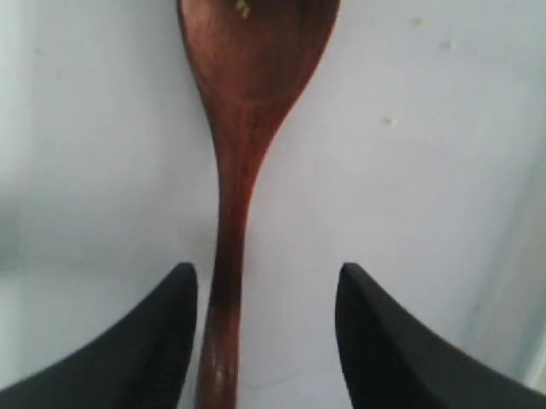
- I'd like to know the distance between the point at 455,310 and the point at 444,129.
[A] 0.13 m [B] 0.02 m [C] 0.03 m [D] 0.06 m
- D
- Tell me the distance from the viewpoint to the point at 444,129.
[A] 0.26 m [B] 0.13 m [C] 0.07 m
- B
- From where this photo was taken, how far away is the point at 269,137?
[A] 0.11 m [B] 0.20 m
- A
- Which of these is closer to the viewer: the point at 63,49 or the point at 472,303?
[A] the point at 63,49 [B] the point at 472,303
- A
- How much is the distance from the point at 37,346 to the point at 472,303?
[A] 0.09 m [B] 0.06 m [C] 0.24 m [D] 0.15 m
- D
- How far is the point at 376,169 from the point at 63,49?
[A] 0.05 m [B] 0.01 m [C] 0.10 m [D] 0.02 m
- C
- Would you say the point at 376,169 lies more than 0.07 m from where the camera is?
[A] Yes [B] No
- A
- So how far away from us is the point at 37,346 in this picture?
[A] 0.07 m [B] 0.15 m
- B
